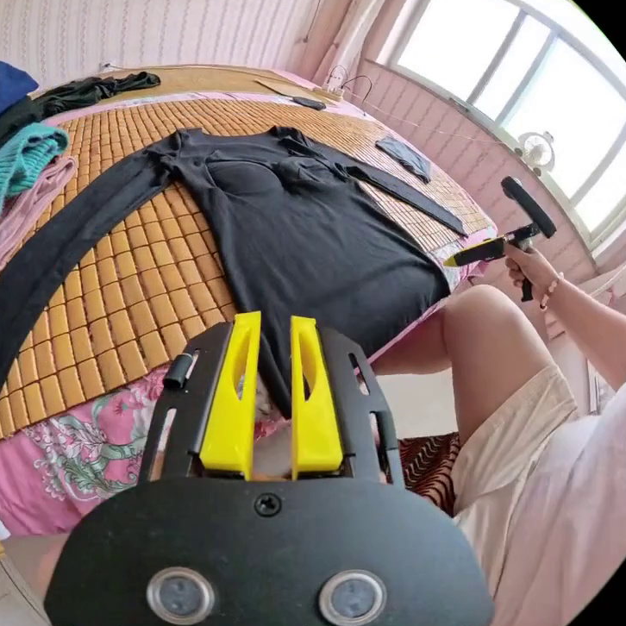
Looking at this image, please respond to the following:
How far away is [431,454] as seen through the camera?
32.6 centimetres

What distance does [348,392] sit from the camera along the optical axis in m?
0.08

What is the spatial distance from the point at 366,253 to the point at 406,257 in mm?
94

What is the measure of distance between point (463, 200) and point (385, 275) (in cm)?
76.7

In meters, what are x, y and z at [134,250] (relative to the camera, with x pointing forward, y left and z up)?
(0.221, 0.198, 0.072)

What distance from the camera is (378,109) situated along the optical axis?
4.789 feet

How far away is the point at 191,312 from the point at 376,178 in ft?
1.74

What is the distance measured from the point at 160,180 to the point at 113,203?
0.08 m

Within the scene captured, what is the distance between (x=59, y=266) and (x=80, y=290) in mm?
45

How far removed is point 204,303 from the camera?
0.764ft

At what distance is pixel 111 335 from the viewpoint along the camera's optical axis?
175 mm

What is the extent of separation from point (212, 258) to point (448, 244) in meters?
0.54

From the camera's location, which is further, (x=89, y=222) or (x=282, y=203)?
(x=282, y=203)

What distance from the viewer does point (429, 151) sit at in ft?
4.56

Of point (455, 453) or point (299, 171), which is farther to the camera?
point (299, 171)

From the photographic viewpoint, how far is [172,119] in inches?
16.19

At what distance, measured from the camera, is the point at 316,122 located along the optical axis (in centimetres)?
67.0

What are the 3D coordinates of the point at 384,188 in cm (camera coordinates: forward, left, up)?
(53.4, -17.8, 29.5)

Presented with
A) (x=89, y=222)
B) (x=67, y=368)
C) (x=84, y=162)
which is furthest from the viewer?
(x=84, y=162)

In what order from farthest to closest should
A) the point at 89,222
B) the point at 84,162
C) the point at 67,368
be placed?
1. the point at 84,162
2. the point at 89,222
3. the point at 67,368

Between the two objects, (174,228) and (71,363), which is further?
(174,228)

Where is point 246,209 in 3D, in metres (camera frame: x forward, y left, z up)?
(0.310, 0.089, 0.143)

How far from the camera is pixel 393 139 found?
87.9 centimetres
